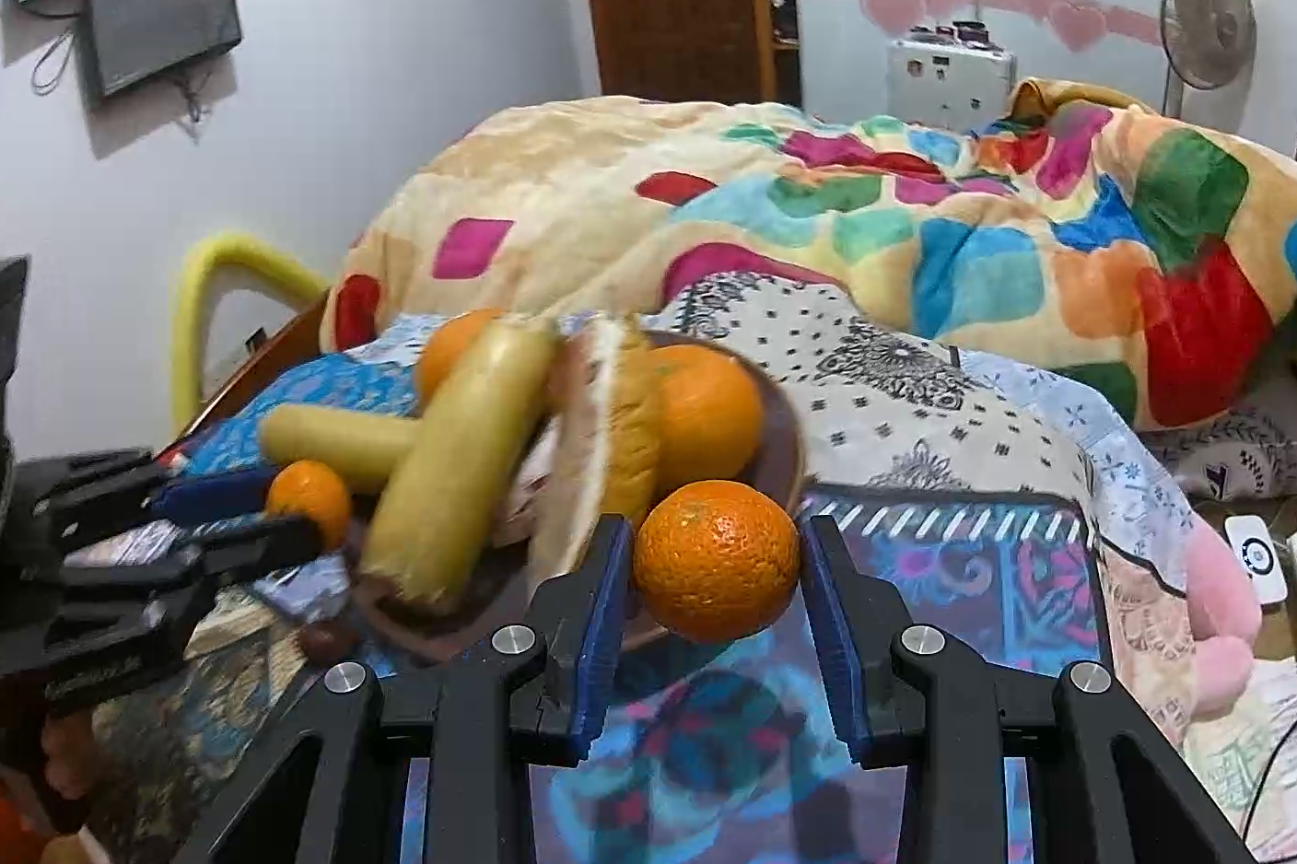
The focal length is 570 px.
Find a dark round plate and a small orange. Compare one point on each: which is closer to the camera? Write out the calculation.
Dark round plate: at (495, 601), depth: about 17.8 cm
Small orange: at (715, 564), depth: about 10.6 cm
Comparison: 10.6 < 17.8
Closer: small orange
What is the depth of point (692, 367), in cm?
20.2
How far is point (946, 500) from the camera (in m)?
0.204
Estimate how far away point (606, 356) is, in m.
0.174
